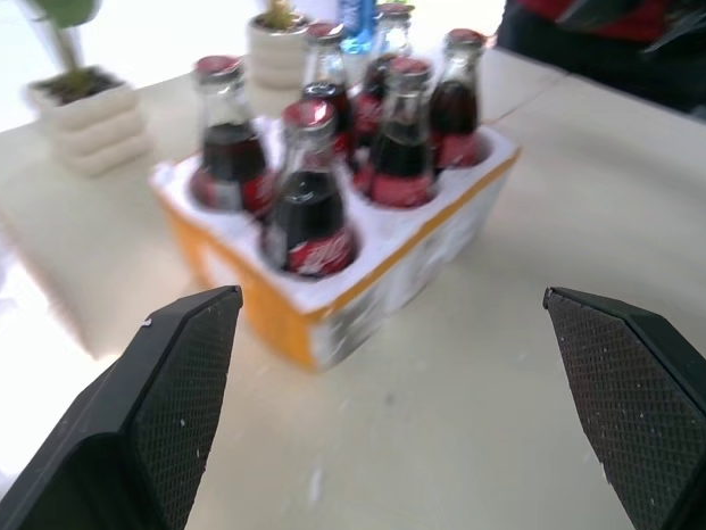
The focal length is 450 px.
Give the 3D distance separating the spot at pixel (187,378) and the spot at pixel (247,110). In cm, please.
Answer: 25.1 centimeters
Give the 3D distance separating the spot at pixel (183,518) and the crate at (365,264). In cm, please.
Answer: 21.2 centimeters
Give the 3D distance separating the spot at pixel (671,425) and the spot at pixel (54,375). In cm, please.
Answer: 35.9 centimeters
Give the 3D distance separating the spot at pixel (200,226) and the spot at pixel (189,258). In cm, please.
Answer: 7.4 centimeters
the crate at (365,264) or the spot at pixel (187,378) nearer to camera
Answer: the spot at pixel (187,378)
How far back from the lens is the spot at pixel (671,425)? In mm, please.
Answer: 64 millimeters
